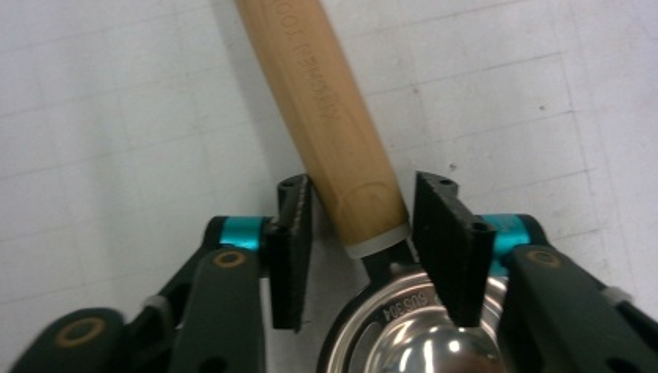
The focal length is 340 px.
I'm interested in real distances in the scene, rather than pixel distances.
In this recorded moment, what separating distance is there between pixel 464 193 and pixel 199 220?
0.281 ft

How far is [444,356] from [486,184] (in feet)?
0.178

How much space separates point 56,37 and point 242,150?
0.070 m

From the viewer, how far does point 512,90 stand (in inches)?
4.35

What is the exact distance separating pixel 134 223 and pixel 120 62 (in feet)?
0.171

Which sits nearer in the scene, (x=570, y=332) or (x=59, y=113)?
(x=570, y=332)

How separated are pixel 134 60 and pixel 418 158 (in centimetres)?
9.7

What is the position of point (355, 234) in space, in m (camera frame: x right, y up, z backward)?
(0.007, -0.013, -0.090)

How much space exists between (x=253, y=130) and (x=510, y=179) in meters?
0.084

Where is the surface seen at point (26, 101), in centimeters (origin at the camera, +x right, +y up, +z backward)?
(-9.7, 2.7, -10.9)

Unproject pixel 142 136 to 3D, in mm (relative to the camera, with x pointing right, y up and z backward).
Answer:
(-60, 16, -110)

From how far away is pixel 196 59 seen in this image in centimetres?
11.0

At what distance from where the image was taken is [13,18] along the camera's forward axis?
4.30 inches

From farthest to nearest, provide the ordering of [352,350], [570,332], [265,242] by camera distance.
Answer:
[352,350], [265,242], [570,332]

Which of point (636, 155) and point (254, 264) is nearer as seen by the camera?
point (254, 264)

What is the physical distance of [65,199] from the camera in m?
0.110

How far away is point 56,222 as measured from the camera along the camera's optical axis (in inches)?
4.32

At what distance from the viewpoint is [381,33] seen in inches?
4.33

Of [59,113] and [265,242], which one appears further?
[59,113]

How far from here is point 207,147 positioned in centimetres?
11.0

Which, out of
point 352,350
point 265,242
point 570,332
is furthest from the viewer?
point 352,350

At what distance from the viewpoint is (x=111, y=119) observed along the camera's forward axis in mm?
110

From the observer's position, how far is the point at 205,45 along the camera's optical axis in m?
0.110
